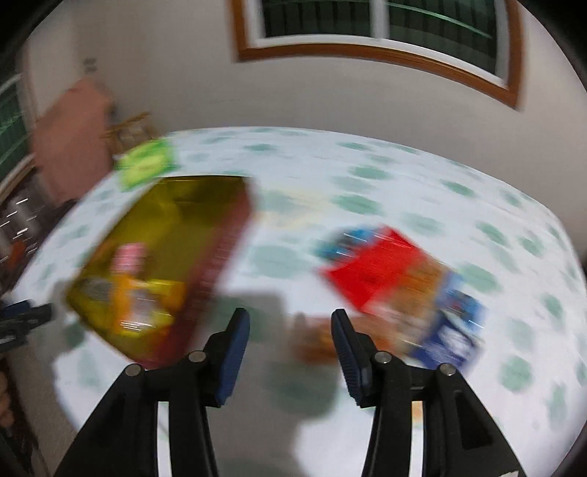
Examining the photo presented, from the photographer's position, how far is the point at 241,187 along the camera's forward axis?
247 mm

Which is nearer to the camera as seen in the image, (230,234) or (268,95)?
(230,234)

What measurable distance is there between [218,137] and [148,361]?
1.823 ft

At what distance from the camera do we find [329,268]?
0.213 metres

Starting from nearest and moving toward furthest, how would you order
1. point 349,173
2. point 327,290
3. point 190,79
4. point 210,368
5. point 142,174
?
point 210,368 → point 327,290 → point 349,173 → point 142,174 → point 190,79

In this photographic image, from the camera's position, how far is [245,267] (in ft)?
0.777

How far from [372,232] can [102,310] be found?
32.1cm

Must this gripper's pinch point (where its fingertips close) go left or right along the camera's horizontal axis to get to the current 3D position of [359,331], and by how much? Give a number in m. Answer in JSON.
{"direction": "right", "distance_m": 0.054}

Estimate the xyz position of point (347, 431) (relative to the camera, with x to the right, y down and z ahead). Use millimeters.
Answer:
(44, 134, 127)

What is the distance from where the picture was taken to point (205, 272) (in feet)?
0.608

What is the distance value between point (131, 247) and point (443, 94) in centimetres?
125.0

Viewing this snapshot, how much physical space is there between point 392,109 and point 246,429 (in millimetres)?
1216

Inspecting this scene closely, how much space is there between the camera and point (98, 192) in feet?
1.387

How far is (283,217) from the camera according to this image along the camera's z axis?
0.284m

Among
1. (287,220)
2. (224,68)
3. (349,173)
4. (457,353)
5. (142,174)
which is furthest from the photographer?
(224,68)

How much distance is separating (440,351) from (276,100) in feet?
4.216

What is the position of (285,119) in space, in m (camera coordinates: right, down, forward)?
(-0.017, -0.744, 1.091)

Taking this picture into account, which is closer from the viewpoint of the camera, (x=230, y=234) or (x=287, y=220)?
(x=230, y=234)

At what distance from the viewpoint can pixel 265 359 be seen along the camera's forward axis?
173mm

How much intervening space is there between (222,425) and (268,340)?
0.085 meters

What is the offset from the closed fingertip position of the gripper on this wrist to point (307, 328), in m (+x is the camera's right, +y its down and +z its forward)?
(0.015, 0.029, 0.058)

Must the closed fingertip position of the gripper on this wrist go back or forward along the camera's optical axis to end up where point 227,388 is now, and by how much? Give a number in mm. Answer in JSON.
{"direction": "back", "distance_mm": 60}

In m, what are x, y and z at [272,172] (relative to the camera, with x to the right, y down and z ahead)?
(-0.028, -0.136, 0.363)

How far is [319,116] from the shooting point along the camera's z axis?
101.7cm

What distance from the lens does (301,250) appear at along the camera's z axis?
24.7 centimetres

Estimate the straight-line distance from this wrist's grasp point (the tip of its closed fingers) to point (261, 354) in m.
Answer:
0.071

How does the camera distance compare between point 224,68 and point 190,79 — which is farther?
point 190,79
